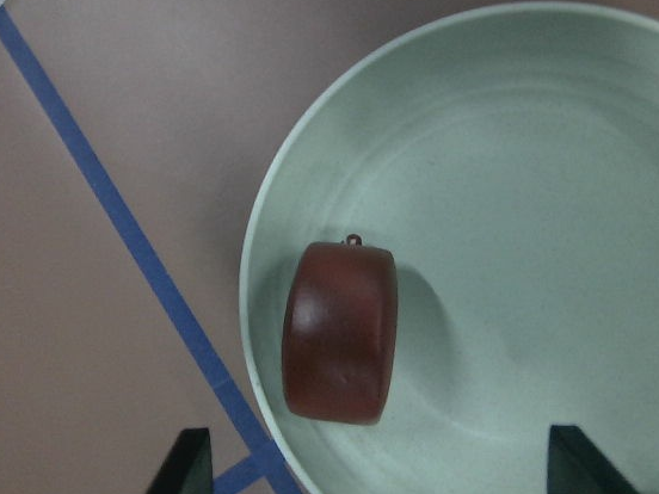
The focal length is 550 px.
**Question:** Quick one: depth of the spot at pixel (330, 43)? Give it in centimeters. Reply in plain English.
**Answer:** The camera is 23.3 centimeters from the spot at pixel (330, 43).

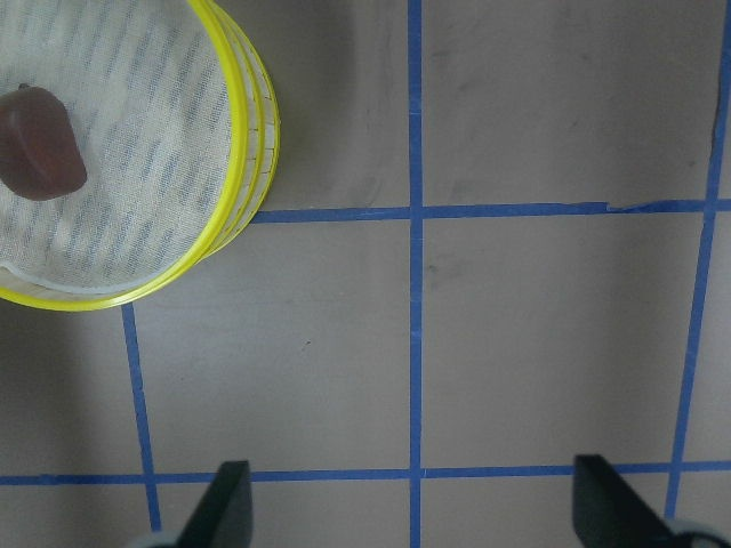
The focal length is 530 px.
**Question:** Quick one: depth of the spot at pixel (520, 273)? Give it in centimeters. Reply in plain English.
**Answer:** The camera is 43.6 centimeters from the spot at pixel (520, 273).

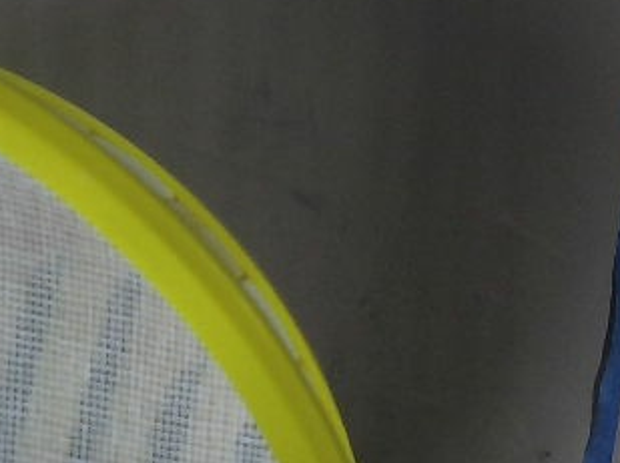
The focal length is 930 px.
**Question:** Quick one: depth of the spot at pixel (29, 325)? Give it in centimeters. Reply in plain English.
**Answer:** The camera is 15.7 centimeters from the spot at pixel (29, 325).

